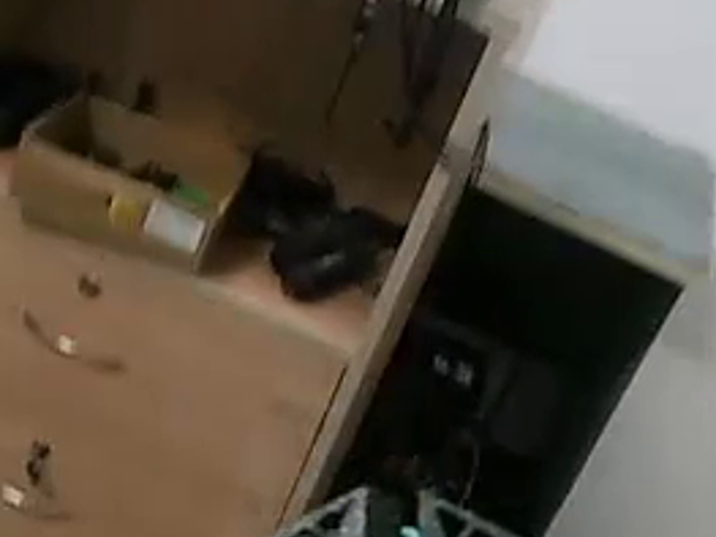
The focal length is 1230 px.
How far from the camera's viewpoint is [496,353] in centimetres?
125.1

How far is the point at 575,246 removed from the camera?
4.067ft

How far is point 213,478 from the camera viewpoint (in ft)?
3.475

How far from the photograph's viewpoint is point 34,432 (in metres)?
1.085

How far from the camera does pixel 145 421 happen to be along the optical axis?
1.057 metres

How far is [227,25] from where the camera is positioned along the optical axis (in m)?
1.126

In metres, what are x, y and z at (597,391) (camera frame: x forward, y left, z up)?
(1.285, -0.252, -0.129)

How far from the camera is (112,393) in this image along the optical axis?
41.54 inches

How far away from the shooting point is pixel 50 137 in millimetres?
1030

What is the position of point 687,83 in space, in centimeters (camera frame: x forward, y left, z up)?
(139.1, -37.6, 21.2)

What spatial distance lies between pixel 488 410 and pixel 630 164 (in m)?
0.303

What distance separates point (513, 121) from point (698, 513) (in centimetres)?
56.3

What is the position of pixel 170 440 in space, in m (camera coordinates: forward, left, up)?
(1.057, 0.157, -0.144)

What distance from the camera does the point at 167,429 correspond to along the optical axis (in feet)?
3.461

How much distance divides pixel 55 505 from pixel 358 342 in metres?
0.317

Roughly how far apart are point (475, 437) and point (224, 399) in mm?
366
